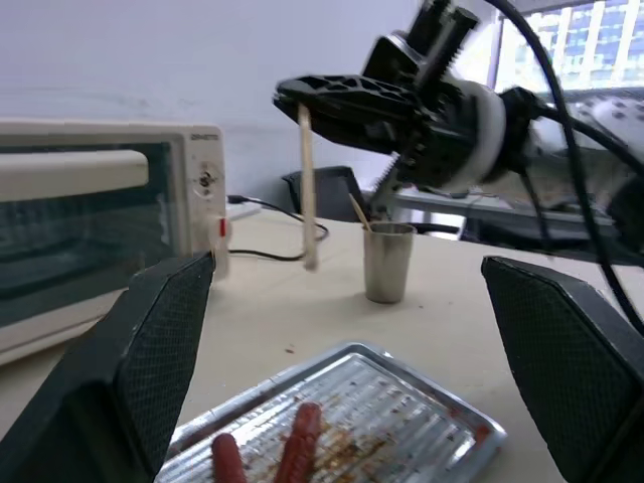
To bring the sausage into the middle of the view after focusing on the cup, should I tell the operator to pan left or right?
left
To wedge a folded napkin into the gap between the cup and the sausage, which side of the sausage should it go against, from the camera's view: right or left?
right
